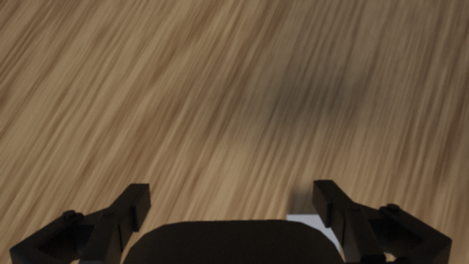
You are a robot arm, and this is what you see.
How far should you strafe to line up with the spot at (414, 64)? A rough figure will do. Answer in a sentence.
The left/right gap between the gripper fingers and the spot at (414, 64) measures 144 millimeters to the right.
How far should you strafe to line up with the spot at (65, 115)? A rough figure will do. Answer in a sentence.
The left/right gap between the gripper fingers and the spot at (65, 115) measures 146 millimeters to the left.
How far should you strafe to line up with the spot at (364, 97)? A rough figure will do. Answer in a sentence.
The left/right gap between the gripper fingers and the spot at (364, 97) measures 103 millimeters to the right.
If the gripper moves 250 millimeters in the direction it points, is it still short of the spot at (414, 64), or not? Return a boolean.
false
